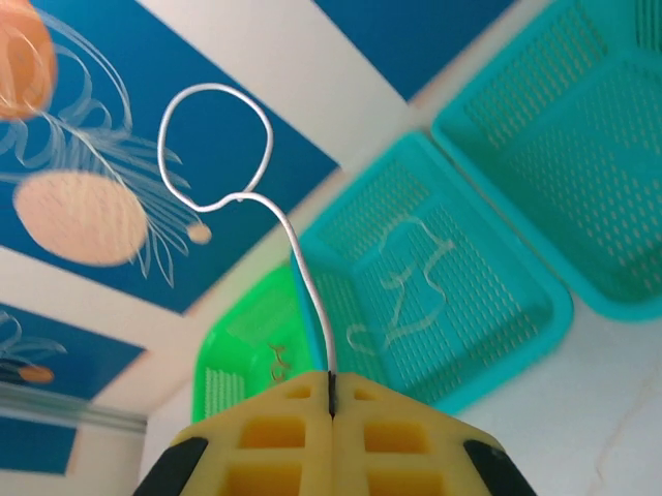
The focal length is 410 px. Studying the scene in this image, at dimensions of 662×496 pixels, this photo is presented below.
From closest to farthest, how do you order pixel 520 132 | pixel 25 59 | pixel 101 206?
pixel 25 59, pixel 520 132, pixel 101 206

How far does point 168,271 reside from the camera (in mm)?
672

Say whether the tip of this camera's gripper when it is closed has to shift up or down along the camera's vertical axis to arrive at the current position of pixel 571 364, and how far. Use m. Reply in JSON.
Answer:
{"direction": "down", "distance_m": 0.076}

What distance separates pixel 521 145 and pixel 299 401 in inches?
21.47

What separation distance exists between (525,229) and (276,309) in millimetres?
440

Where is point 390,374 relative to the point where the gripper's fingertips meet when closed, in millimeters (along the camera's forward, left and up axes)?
(419, -76, -127)

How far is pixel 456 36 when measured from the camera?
1.608 ft

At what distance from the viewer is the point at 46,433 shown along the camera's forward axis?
83.6 cm

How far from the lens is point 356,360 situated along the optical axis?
1.665 feet

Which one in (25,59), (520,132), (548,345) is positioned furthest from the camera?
(520,132)

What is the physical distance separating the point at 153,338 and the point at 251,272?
0.844 ft

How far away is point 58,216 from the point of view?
0.567 meters

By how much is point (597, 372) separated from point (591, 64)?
37.0 cm

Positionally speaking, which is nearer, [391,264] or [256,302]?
[391,264]

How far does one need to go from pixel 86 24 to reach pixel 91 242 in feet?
1.021

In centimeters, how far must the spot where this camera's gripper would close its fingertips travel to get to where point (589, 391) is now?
36.7

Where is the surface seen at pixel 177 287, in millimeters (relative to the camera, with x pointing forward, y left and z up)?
(702, 262, -69)

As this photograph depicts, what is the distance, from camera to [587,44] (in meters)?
0.480

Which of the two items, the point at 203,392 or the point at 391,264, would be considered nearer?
the point at 391,264

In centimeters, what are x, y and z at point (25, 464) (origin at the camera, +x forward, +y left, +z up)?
(78.2, 58.9, -42.0)

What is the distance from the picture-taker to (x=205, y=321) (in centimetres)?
77.4

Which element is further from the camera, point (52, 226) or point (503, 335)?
point (52, 226)

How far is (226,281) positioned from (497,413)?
1.555 feet

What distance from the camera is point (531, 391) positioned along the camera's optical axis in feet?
1.297

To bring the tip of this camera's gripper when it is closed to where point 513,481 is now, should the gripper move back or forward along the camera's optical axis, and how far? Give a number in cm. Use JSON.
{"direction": "back", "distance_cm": 4.0}

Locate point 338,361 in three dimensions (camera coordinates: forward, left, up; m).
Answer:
(0.490, -0.012, -0.136)

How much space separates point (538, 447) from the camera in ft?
1.213
